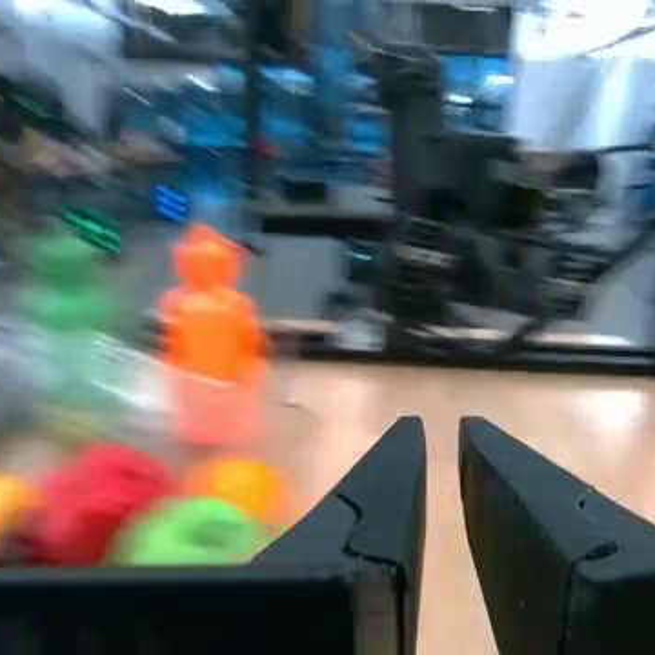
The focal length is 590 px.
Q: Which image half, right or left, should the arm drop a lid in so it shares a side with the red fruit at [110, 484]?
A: left
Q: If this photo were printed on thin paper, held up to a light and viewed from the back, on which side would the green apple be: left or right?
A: right
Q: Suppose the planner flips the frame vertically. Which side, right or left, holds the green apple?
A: left
